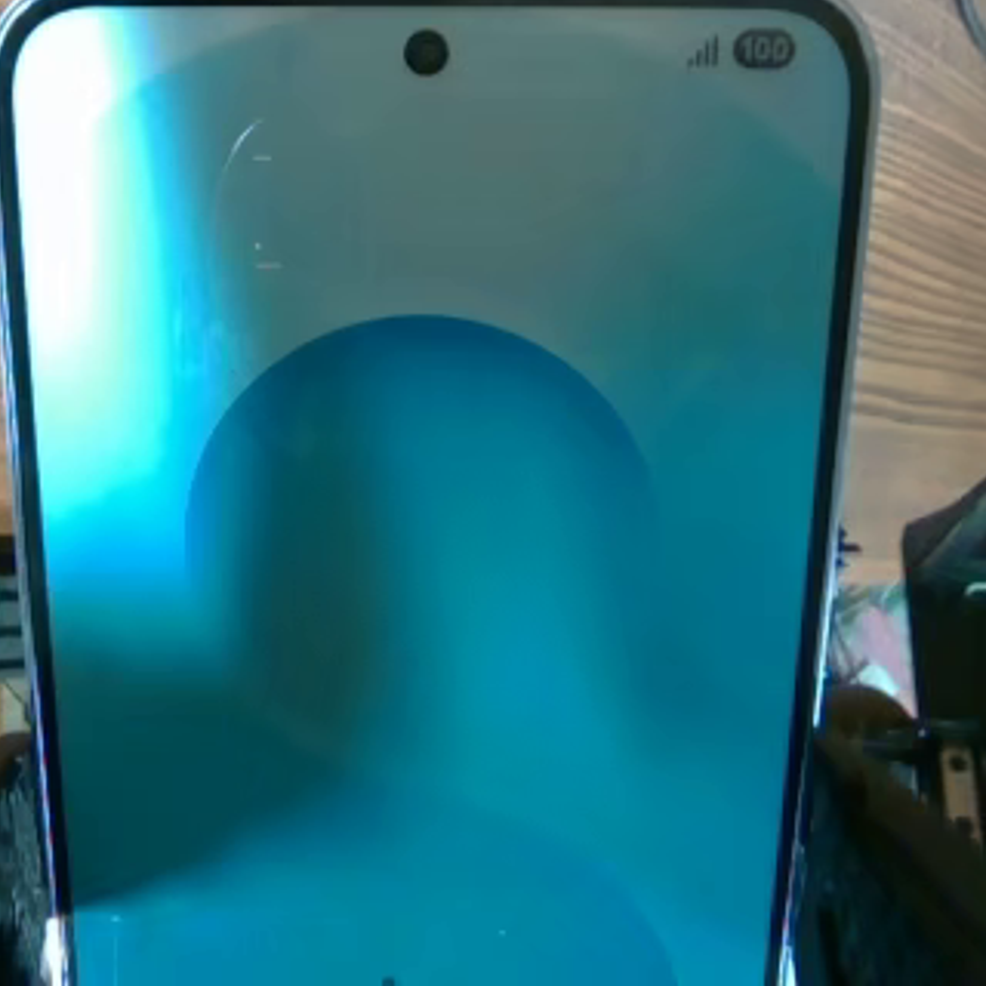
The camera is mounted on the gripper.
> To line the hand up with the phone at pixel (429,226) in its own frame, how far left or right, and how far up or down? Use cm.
It's 0.2 centimeters right and 5.2 centimeters up in the gripper's frame.
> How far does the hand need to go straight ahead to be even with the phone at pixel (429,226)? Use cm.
The phone at pixel (429,226): 0.9 centimeters.
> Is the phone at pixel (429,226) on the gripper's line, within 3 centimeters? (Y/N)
N
